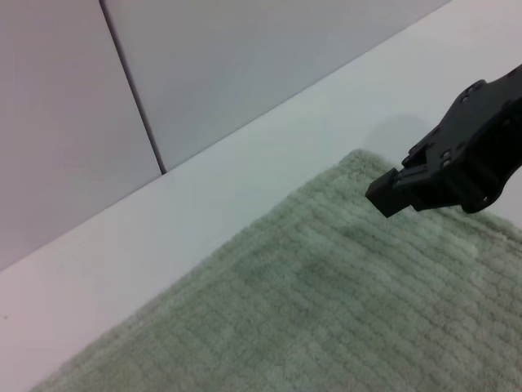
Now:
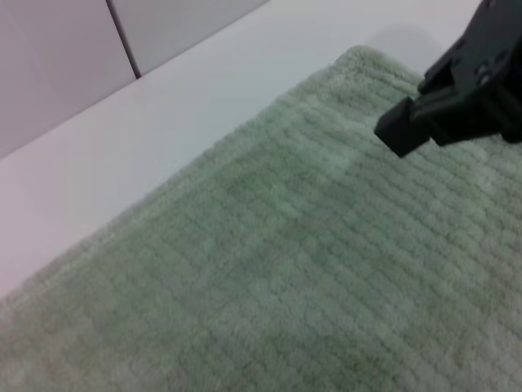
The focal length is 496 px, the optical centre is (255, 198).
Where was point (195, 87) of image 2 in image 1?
[215, 184]
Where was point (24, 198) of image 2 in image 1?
[60, 286]
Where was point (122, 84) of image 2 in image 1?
[150, 180]
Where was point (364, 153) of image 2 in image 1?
[367, 247]
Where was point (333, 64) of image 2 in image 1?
[337, 165]
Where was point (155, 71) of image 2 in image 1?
[178, 168]
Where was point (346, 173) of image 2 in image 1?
[351, 266]
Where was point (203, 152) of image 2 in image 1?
[223, 244]
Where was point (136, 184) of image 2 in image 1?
[162, 273]
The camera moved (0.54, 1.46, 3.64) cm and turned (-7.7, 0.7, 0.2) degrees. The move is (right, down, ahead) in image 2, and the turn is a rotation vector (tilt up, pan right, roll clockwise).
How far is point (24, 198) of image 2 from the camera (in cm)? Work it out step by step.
Same point in image 1: (60, 286)
Lens distortion: small
With the camera's turn undone = (60, 286) rotated by (7.7, -0.7, -0.2) degrees = (56, 219)
Parallax in x = 56 - 24 = 32 px
Pixels from centre = 56 - 255 = -199 px
Depth = (focal length * move right - pixels from centre * move ahead) / parallax = (496 * 0.54 - (-199) * 3.64) / 32 = (267.84 - (-724.36)) / 32 = 992.2 / 32 = 31.0 cm
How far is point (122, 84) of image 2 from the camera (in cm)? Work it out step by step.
Same point in image 1: (150, 180)
Lens distortion: small
With the camera's turn undone = (150, 180) rotated by (7.7, -0.7, -0.2) degrees = (142, 113)
Parallax in y = 113 - 84 = 29 px
Pixels from centre = 113 - 198 = -85 px
Depth = (focal length * move down - pixels from centre * move ahead) / parallax = (496 * 1.46 - (-85) * 3.64) / 29 = (724.16 - (-309.4)) / 29 = 1033.56 / 29 = 35.6 cm
